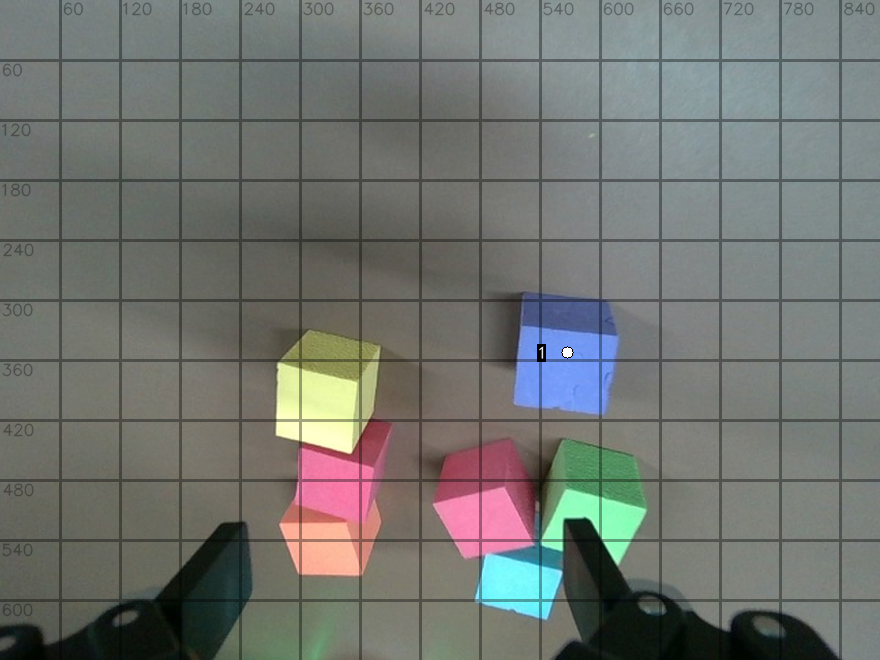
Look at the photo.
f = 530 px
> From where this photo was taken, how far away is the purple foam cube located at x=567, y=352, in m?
0.329 m
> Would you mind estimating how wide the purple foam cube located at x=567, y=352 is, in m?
0.060 m
